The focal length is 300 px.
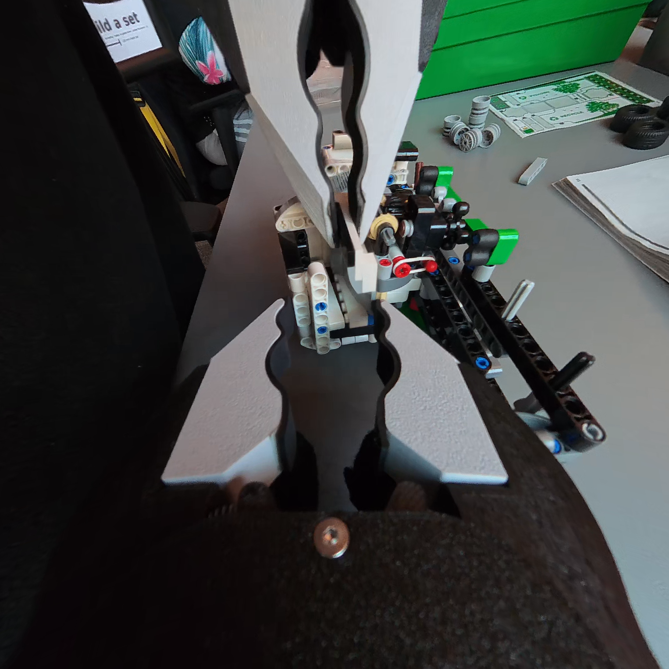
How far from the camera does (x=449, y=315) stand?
128 mm

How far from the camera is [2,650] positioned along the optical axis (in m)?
0.128

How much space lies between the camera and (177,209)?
0.234 meters

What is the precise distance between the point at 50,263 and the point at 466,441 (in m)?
0.172

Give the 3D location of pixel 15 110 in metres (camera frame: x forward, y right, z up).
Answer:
(0.121, -0.128, 0.090)

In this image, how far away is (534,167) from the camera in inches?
10.44

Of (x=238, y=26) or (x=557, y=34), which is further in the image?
(x=557, y=34)

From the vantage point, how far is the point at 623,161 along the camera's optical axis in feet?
0.848

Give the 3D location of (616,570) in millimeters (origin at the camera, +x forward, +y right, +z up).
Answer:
(48, 47, -39)

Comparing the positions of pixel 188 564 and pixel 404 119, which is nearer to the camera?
pixel 188 564

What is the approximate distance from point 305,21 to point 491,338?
0.128 m

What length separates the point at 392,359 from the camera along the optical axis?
96mm

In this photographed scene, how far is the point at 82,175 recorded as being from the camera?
15.8 cm

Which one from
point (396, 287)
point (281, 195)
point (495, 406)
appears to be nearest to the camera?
point (495, 406)

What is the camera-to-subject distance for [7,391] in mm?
108

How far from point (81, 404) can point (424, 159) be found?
1.165 ft

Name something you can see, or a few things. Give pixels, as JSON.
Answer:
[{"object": "grey table", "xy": [595, 362]}]

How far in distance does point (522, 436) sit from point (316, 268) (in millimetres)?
94
